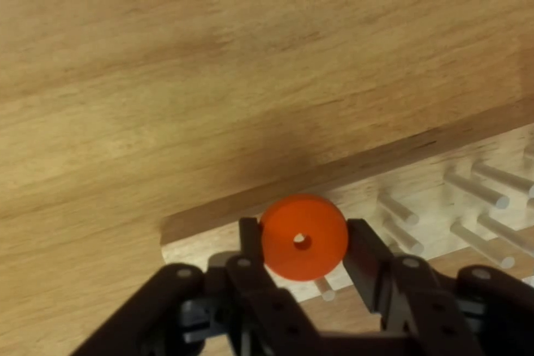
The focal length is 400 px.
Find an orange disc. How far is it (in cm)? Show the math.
Pixel: (304, 218)
Opposite edges: (289, 280), (316, 195)
Apparent size = √((316 − 289)² + (280 − 195)²) = 89 px
True size ≈ 3.5 cm
Distance from the camera = focal length × true size / apparent size = 400 × 3.5 / 89 = 15.7 cm
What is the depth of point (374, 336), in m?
0.096
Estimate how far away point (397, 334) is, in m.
0.099
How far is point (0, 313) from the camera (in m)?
0.200
